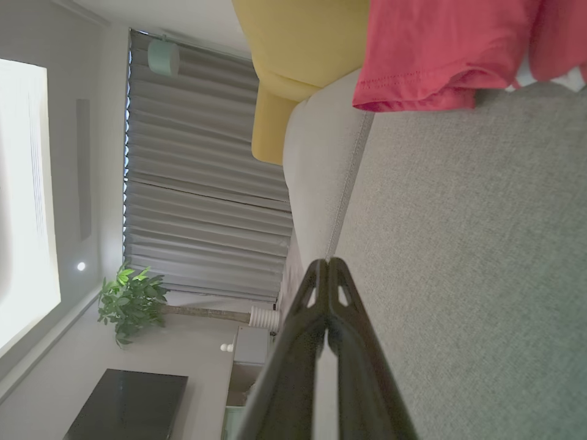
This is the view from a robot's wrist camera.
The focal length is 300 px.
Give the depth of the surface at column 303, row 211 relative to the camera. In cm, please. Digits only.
88.2
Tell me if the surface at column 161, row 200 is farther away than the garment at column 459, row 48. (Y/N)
Y
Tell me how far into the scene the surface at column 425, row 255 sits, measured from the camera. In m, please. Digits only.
0.189
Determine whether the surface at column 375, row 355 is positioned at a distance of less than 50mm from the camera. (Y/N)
N
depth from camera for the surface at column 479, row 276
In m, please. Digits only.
0.143
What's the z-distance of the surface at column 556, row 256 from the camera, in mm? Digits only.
108
